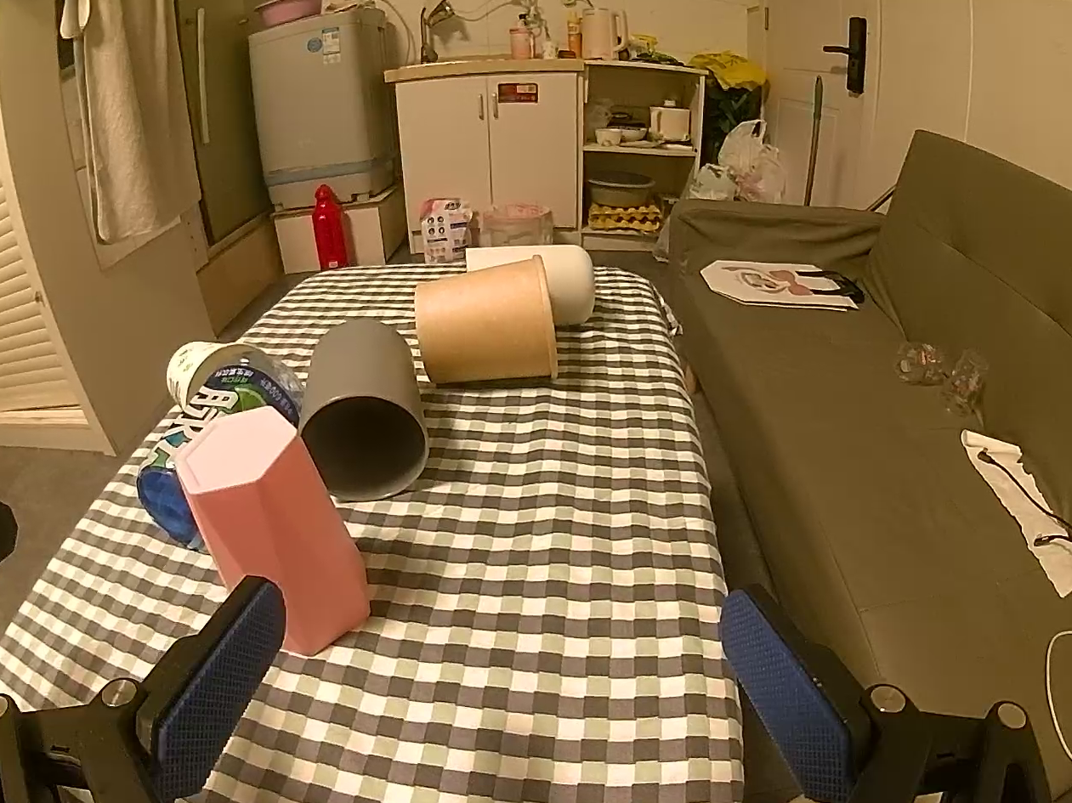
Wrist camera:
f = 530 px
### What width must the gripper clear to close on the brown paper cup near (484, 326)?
3 inches

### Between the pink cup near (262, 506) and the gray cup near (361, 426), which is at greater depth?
The gray cup

